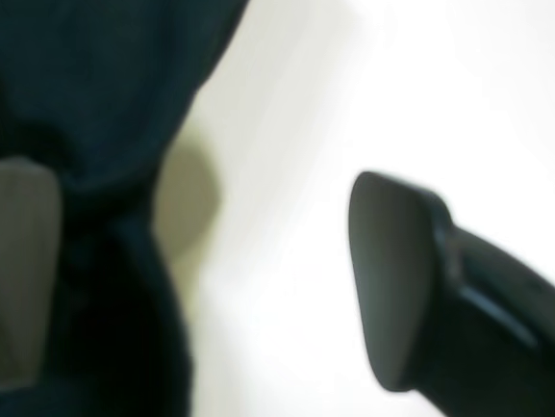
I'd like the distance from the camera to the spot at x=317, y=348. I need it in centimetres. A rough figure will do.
16 centimetres.
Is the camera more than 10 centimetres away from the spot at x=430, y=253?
No.
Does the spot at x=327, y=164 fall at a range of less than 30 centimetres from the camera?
Yes.
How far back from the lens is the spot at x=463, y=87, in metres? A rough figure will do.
0.17 metres.
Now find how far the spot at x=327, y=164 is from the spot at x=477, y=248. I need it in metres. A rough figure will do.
0.08 metres.
